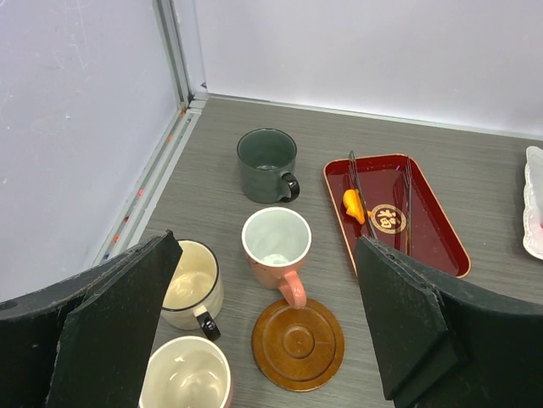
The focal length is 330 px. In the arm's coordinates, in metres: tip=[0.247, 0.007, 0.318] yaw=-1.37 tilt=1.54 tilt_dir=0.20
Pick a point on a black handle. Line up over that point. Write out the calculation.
Black handle: at (208, 326)
Where the gripper would land: (265, 381)
Gap right in the image ~ -0.060 m
Gap up in the image ~ 0.040 m
Image right, in the arm's axes = (cos(yaw), sin(yaw)) = (cos(-1.37), sin(-1.37)) = (0.199, -0.980)
Image up, in the arm's axes = (-sin(yaw), cos(yaw)) = (0.980, 0.199)
Move = gap right * image right + gap up * image up = -0.060 * (0.199, -0.980) + 0.040 * (0.980, 0.199) = (0.027, 0.067) m
Target = tip + move = (0.247, 0.007) + (0.027, 0.067) = (0.274, 0.074) m
Distance to move = sqrt(0.027**2 + 0.067**2) = 0.072 m
Lined up already (within 0.02 m)? 0.072 >= 0.02, so no
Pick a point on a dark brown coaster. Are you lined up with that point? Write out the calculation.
Dark brown coaster: at (299, 344)
Where the gripper would land: (265, 381)
Gap right in the image ~ 0.040 m
Gap up in the image ~ 0.037 m
Image right, in the arm's axes = (cos(yaw), sin(yaw)) = (cos(-1.37), sin(-1.37)) = (0.199, -0.980)
Image up, in the arm's axes = (-sin(yaw), cos(yaw)) = (0.980, 0.199)
Move = gap right * image right + gap up * image up = 0.040 * (0.199, -0.980) + 0.037 * (0.980, 0.199) = (0.044, -0.032) m
Target = tip + move = (0.247, 0.007) + (0.044, -0.032) = (0.291, -0.025) m
Distance to move = sqrt(0.044**2 + (-0.032)**2) = 0.054 m
Lined up (within 0.02 m)? 0.054 >= 0.02, so no
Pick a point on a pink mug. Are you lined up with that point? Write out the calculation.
Pink mug: at (276, 234)
Where the gripper would land: (265, 381)
Gap right in the image ~ 0.014 m
Gap up in the image ~ 0.165 m
Image right, in the arm's axes = (cos(yaw), sin(yaw)) = (cos(-1.37), sin(-1.37)) = (0.199, -0.980)
Image up, in the arm's axes = (-sin(yaw), cos(yaw)) = (0.980, 0.199)
Move = gap right * image right + gap up * image up = 0.014 * (0.199, -0.980) + 0.165 * (0.980, 0.199) = (0.164, 0.019) m
Target = tip + move = (0.247, 0.007) + (0.164, 0.019) = (0.411, 0.026) m
Distance to move = sqrt(0.164**2 + 0.019**2) = 0.165 m
Lined up (within 0.02 m)? 0.165 >= 0.02, so no
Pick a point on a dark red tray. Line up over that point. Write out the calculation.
Dark red tray: at (436, 246)
Where the gripper would land: (265, 381)
Gap right in the image ~ 0.256 m
Gap up in the image ~ 0.179 m
Image right, in the arm's axes = (cos(yaw), sin(yaw)) = (cos(-1.37), sin(-1.37)) = (0.199, -0.980)
Image up, in the arm's axes = (-sin(yaw), cos(yaw)) = (0.980, 0.199)
Move = gap right * image right + gap up * image up = 0.256 * (0.199, -0.980) + 0.179 * (0.980, 0.199) = (0.226, -0.215) m
Target = tip + move = (0.247, 0.007) + (0.226, -0.215) = (0.473, -0.208) m
Distance to move = sqrt(0.226**2 + (-0.215)**2) = 0.312 m
Lined up already (within 0.02 m)? 0.312 >= 0.02, so no
